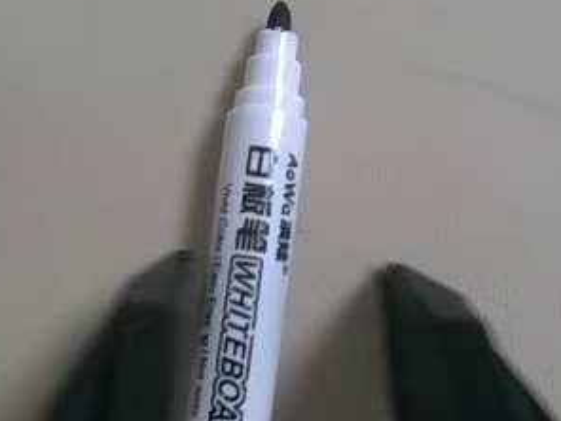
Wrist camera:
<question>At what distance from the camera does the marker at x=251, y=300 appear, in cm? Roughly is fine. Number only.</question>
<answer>12</answer>
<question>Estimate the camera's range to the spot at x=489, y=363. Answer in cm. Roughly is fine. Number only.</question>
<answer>9</answer>
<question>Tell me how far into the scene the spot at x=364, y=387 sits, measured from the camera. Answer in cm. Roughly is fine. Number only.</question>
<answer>13</answer>
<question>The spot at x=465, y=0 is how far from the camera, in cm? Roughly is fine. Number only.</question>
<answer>14</answer>
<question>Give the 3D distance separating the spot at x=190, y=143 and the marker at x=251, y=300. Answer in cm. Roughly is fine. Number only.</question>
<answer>3</answer>
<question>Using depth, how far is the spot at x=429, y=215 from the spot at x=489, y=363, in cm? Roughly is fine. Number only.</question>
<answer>4</answer>
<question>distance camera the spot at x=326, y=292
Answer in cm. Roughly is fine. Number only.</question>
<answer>13</answer>
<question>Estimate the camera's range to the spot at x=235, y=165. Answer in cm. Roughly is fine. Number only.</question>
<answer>12</answer>
